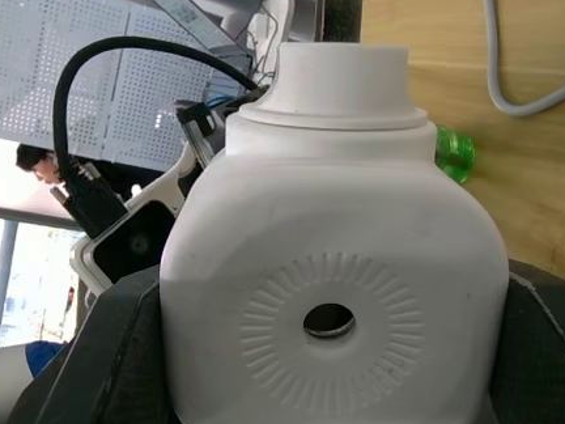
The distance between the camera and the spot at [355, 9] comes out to 3 inches.
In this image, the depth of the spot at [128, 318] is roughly 3 inches.
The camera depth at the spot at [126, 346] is 3 inches.
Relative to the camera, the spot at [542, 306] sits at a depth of 3 inches.
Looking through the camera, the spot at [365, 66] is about 3 inches away.
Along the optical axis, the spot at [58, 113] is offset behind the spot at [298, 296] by 7 inches.
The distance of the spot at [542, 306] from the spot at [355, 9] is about 2 inches.
